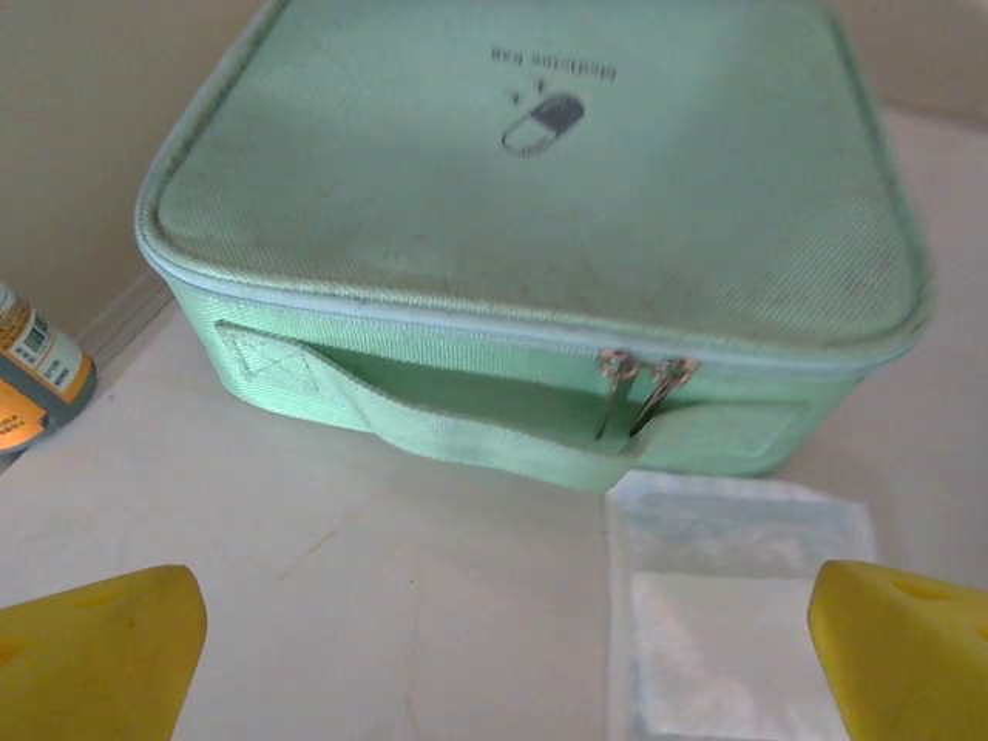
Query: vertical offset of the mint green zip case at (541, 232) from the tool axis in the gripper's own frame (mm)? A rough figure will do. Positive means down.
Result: -28
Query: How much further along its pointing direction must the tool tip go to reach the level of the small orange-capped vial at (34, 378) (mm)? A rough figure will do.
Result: 134
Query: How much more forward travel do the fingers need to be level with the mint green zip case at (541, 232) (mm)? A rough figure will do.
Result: 121
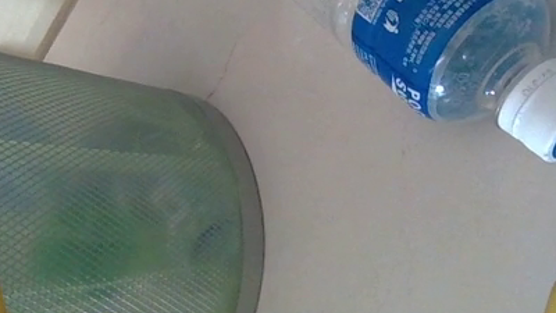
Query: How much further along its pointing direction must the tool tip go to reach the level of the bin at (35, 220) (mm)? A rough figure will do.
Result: 123
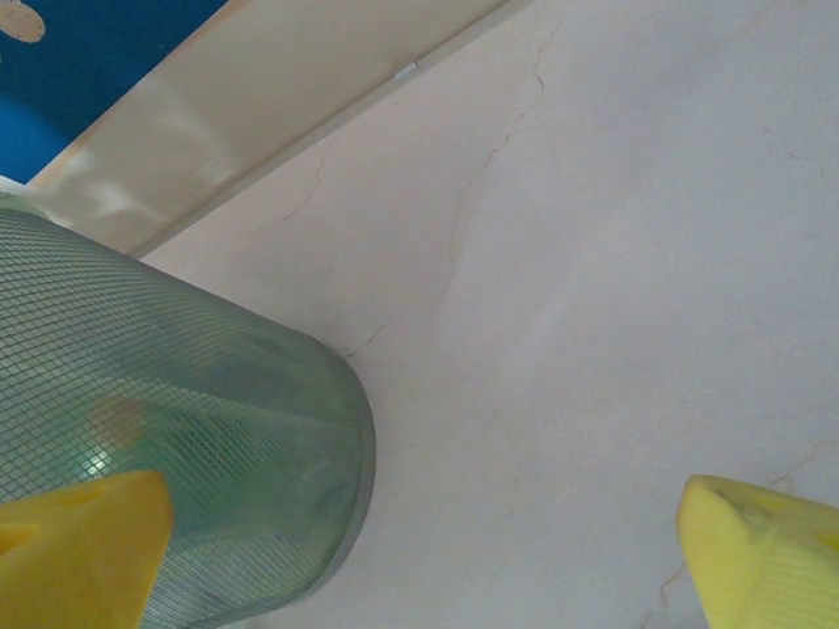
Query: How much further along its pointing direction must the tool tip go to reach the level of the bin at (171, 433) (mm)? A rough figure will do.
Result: 116
